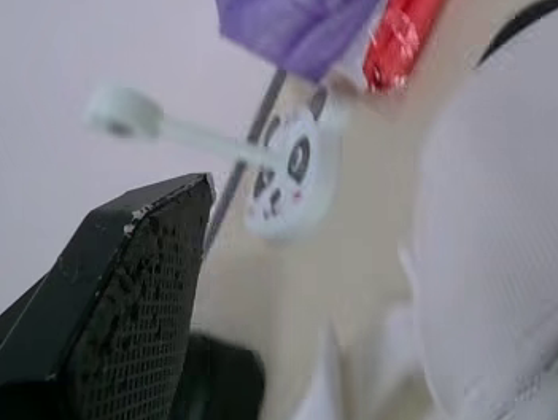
The distance between the camera and point column 364, row 400 comes out to 0.256 m.
The photo places point column 382, row 342 at a depth of 0.256 m.
The vector from point column 167, row 403 to point column 364, row 400 has a length of 0.183 m.
In the comparison between point column 323, row 69 and point column 525, row 279, the closer to the camera is point column 525, row 279.
From where the picture was taken, point column 418, row 97 is about 0.309 m away.
Along the optical axis, point column 167, row 403 is offset behind point column 21, row 376 by 0.026 m.
